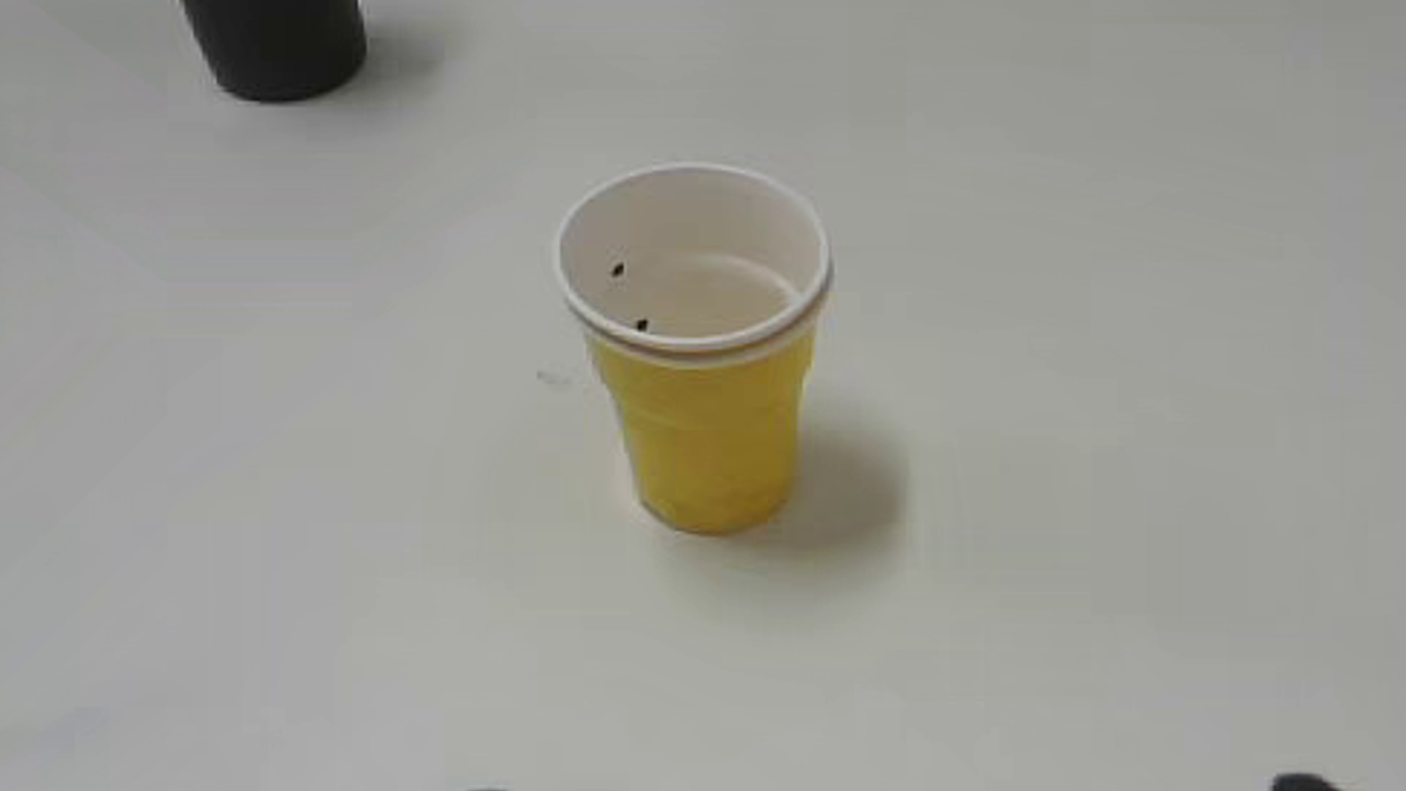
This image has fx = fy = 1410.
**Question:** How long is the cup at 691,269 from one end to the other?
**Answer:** 9.4cm.

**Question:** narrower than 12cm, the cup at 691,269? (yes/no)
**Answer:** yes

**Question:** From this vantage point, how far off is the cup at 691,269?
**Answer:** Looks like 39.1cm.

